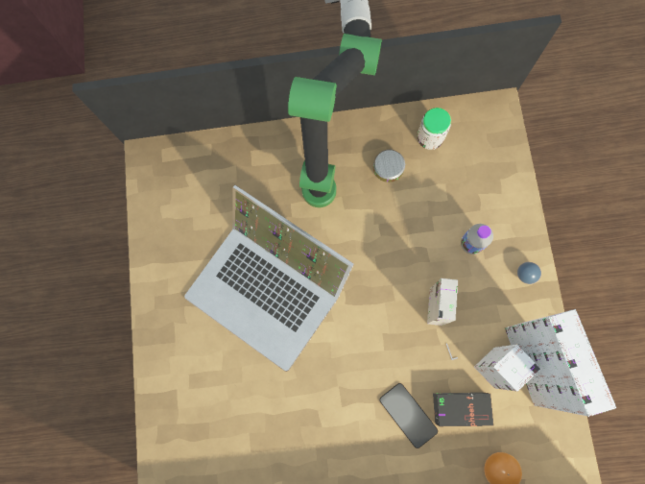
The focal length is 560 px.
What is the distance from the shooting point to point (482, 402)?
136.8 centimetres

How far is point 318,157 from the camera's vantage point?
49.84 inches

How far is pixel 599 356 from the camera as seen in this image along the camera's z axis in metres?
2.083

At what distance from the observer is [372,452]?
1410mm

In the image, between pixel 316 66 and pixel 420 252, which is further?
pixel 420 252

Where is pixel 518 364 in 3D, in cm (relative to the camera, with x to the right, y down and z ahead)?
(42.8, 26.8, 126.3)

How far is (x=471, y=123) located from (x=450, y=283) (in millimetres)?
516

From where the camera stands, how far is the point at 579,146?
88.85 inches

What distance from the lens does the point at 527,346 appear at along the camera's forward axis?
1338 mm

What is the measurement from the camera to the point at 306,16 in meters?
2.422

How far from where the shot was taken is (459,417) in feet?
4.470

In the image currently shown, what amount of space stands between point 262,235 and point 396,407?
54.9 centimetres

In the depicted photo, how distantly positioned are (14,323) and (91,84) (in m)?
1.286

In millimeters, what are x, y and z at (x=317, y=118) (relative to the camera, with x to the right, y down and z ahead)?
(-11, -234, 1071)

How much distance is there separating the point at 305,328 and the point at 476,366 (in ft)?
1.428

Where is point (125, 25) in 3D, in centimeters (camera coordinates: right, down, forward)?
(-87.1, -95.5, 244.5)

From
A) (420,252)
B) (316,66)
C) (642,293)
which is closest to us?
(316,66)

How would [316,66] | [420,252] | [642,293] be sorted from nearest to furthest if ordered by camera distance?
[316,66] < [420,252] < [642,293]

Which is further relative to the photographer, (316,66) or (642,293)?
(642,293)

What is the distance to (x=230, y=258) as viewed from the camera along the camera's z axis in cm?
151.4

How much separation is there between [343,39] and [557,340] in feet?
2.432

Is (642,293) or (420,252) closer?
(420,252)

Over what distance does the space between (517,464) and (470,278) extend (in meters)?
0.455
